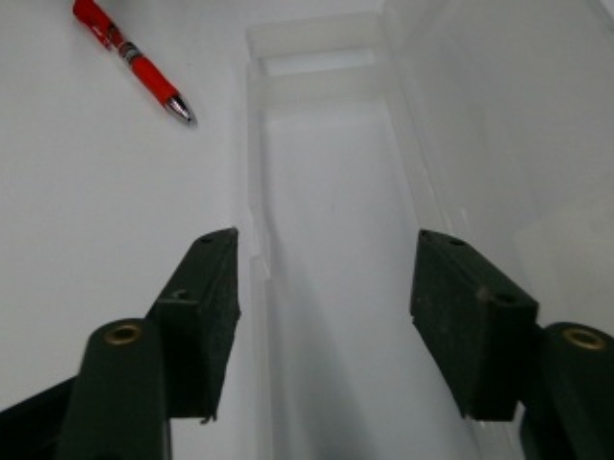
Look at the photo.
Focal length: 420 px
The distance between the lens and the surface at (515, 330) is 0.074 m.
Relative to the camera, the tray at pixel (330, 269) sits at a depth of 0.166 m.
Of the surface at (150, 135) and the surface at (290, 27), the more distant from the viewpoint is the surface at (290, 27).
